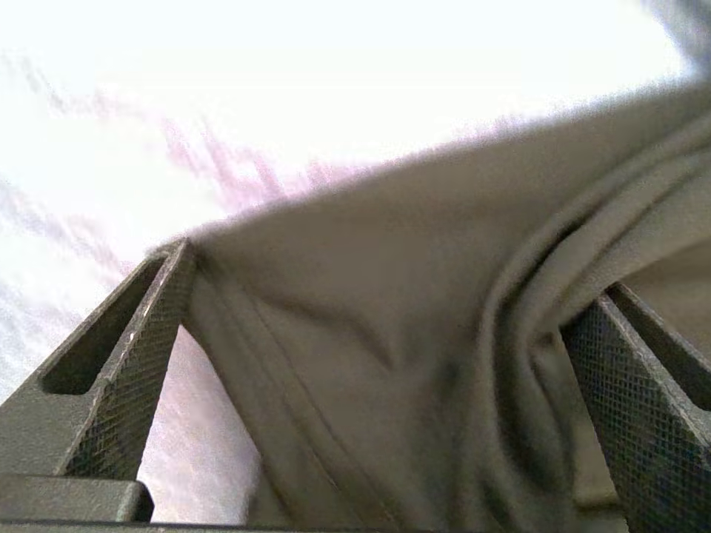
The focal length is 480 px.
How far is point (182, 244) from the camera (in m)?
0.120
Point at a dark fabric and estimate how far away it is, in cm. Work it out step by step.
Position in the image: (386, 298)
Edge pixels: (481, 146), (573, 463)
Span in pixels = sqrt((573 - 481)^2 + (463 - 146)^2) = 330 px
Real span ≈ 8.4 cm
Depth = focal length * real span / span in pixels = 480 * 8.4 / 330 = 12.2 cm
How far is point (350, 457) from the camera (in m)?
0.126
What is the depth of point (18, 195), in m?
0.150
